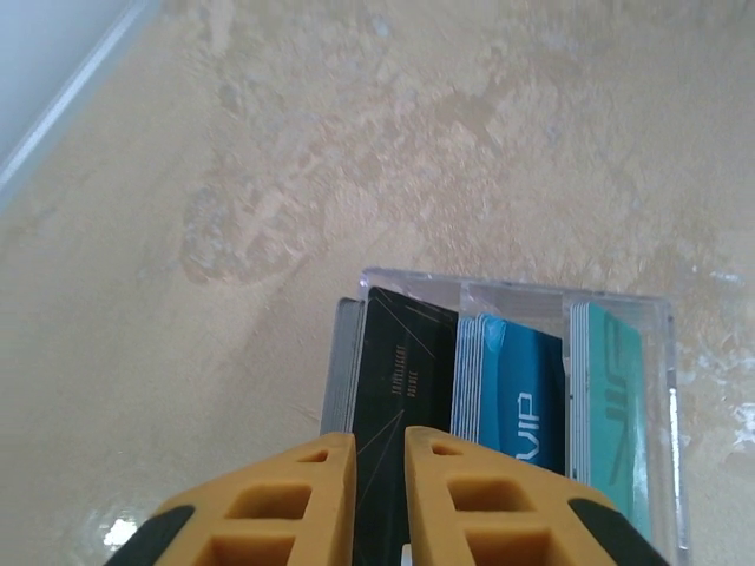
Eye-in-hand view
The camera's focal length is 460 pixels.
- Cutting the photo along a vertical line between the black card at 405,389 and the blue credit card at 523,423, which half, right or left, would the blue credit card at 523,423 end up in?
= right
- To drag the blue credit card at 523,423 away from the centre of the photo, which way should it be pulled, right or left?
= right
